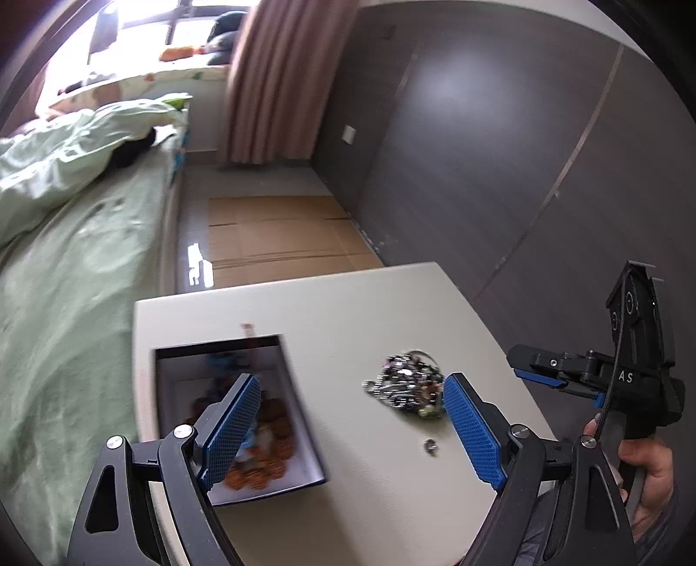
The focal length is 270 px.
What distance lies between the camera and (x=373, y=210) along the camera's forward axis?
1.122m

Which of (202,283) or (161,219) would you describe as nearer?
(161,219)

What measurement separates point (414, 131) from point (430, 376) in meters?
0.905

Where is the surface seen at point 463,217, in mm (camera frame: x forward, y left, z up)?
(734, -344, 258)

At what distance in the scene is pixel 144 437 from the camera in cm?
15.1

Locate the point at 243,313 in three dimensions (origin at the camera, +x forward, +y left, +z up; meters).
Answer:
(0.266, 0.111, -0.011)

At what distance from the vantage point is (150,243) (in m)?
0.329

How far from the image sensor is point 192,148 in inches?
47.20

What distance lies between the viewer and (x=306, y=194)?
1.354 m

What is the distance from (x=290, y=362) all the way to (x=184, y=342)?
108 millimetres

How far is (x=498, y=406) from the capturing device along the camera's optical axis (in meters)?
0.275

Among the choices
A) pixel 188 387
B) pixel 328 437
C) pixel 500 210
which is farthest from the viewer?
pixel 500 210

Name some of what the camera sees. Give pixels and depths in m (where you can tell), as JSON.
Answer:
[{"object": "white table", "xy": [357, 300], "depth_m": 0.327}, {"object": "brown beaded bracelet", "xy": [270, 461]}, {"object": "bed", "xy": [65, 270]}, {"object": "open black box", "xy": [269, 374], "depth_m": 0.204}]

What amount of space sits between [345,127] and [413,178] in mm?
614

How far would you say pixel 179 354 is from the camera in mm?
165

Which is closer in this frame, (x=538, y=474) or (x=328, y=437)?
(x=538, y=474)

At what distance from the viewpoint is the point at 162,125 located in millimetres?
465

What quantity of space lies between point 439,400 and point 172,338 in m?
0.280
